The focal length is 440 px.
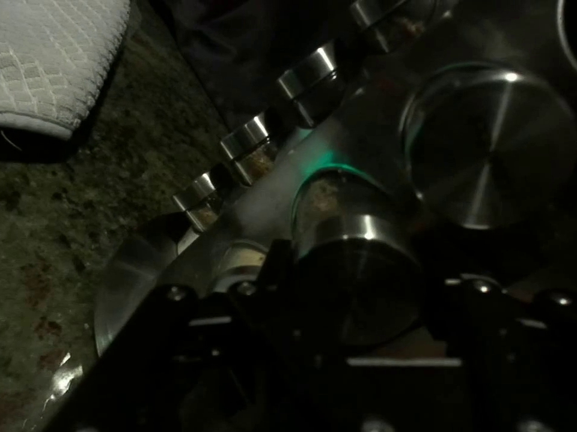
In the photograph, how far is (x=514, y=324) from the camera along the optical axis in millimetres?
104

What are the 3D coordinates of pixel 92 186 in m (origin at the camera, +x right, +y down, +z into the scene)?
(-0.150, -0.022, 0.329)

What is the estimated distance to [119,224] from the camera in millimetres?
328

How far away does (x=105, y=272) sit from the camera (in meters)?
0.28

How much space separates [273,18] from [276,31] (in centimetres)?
1.8

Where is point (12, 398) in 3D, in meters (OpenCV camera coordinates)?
(-0.143, 0.095, 0.221)

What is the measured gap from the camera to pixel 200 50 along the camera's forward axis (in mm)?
553

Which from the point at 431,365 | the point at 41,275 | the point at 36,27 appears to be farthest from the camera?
the point at 36,27

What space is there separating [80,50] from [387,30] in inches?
10.62

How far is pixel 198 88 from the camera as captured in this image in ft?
1.67

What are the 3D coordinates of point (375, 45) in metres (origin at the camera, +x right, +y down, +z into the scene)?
(0.041, -0.081, 0.212)

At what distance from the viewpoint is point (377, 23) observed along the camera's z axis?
204 mm

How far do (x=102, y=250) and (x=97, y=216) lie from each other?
2.8 cm

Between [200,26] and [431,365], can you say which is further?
[200,26]

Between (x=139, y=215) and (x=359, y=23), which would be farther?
(x=139, y=215)

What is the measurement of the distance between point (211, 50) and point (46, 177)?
33.3 cm

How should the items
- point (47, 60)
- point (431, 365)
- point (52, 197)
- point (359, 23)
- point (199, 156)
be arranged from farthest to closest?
point (199, 156) > point (47, 60) > point (52, 197) > point (359, 23) > point (431, 365)

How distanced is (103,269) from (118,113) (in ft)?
0.54

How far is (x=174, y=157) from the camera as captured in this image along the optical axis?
414 millimetres

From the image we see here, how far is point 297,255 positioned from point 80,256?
8.07 inches

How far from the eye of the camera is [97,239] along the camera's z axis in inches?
12.05

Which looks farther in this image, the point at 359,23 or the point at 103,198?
the point at 103,198

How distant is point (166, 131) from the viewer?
0.43m
